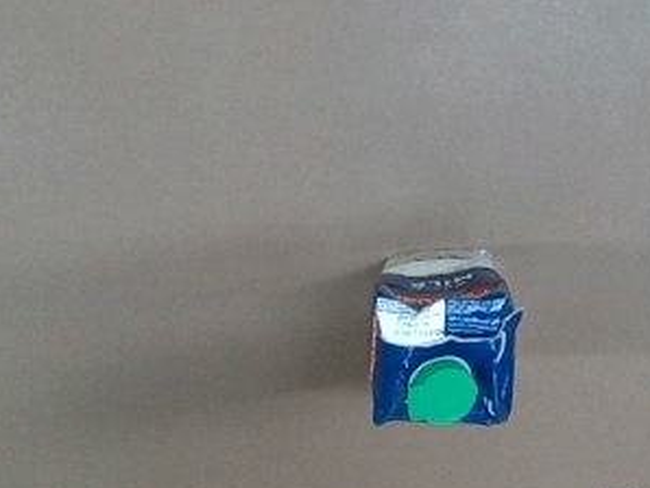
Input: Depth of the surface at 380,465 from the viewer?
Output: About 62.8 cm
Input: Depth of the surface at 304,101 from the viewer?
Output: About 59.3 cm
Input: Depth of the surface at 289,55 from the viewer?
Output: About 59.0 cm
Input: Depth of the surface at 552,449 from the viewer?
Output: About 60.7 cm
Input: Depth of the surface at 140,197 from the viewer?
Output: About 62.2 cm
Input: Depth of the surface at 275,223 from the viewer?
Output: About 61.0 cm
